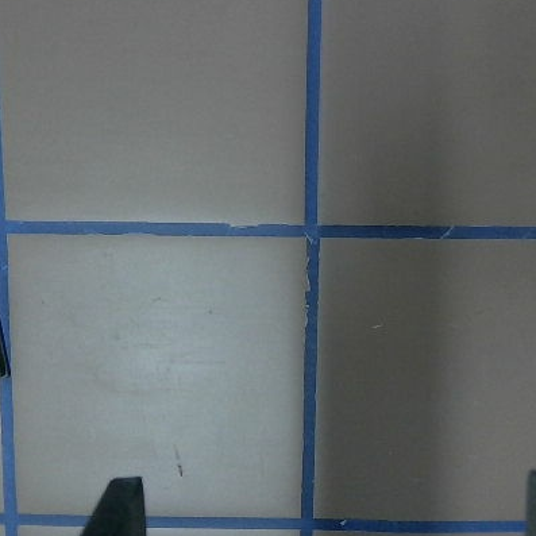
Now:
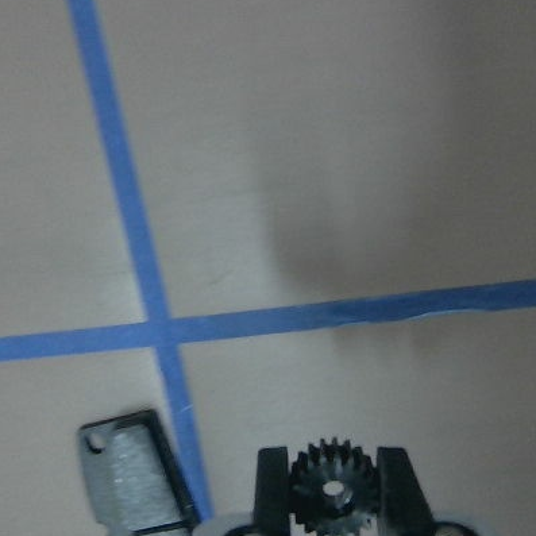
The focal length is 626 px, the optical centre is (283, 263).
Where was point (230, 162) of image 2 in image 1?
[46, 149]
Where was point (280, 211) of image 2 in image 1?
[66, 176]
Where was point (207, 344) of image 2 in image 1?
[21, 236]
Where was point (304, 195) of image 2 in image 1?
[79, 170]
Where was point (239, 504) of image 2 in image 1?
[25, 322]
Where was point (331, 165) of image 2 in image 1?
[93, 158]
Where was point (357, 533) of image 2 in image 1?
on the gripper
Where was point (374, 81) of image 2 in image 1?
[117, 124]
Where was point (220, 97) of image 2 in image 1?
[46, 118]
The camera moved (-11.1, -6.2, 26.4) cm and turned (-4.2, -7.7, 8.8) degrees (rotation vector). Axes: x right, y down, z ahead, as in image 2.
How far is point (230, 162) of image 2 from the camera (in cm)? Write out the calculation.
Same point in image 1: (46, 149)
Lens distortion: small
With the camera's turn undone = (46, 149) rotated by (4.2, 7.7, -8.8) degrees = (118, 137)
Parallax in x = 118 - 230 = -112 px
Pixels from centre = 118 - 283 = -165 px
Depth = (focal length × move right - pixels from centre × move ahead) / parallax = (626 × (-11.1) - (-165) × 26.4) / (-112) = (-6948.6 - (-4356)) / (-112) = -2592.6 / (-112) = 23.1 cm
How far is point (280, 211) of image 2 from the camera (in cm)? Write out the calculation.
Same point in image 1: (66, 176)
Lens distortion: small
With the camera's turn undone = (66, 176) rotated by (4.2, 7.7, -8.8) degrees = (141, 160)
Parallax in x = 141 - 280 = -139 px
Pixels from centre = 141 - 283 = -142 px
Depth = (focal length × move right - pixels from centre × move ahead) / parallax = (626 × (-11.1) - (-142) × 26.4) / (-139) = (-6948.6 - (-3748.8)) / (-139) = -3199.8 / (-139) = 23.0 cm
